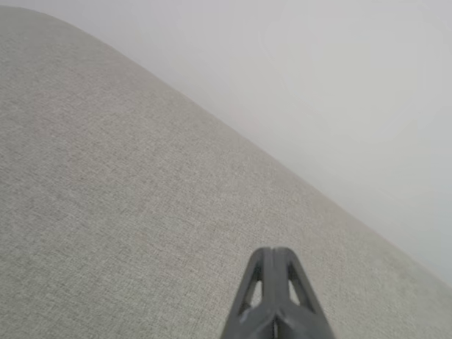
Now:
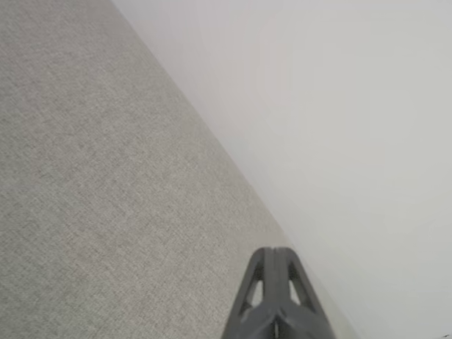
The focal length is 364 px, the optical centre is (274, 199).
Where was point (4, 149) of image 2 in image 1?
[88, 200]
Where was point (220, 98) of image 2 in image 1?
[251, 110]
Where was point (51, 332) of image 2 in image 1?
[162, 326]
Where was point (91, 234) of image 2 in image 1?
[172, 247]
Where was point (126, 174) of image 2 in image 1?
[186, 194]
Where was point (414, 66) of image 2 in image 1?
[422, 11]
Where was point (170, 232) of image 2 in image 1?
[236, 231]
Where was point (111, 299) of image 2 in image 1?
[201, 294]
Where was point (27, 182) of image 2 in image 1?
[112, 219]
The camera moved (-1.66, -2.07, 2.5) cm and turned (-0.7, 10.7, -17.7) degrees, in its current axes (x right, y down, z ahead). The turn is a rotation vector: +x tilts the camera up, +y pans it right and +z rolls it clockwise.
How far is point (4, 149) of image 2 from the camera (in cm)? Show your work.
In image 1: (88, 200)
Lens distortion: too large to triangulate
Depth by eye ≈ 19.3 cm
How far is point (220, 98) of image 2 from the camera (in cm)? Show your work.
In image 1: (251, 110)
Lens distortion: small
With the camera's turn undone = (251, 110) rotated by (0.7, -10.7, 17.7) degrees = (212, 90)
Shift in x = 212 - 220 = -8 px, too small to triangulate
Depth by eye ≈ 61.4 cm
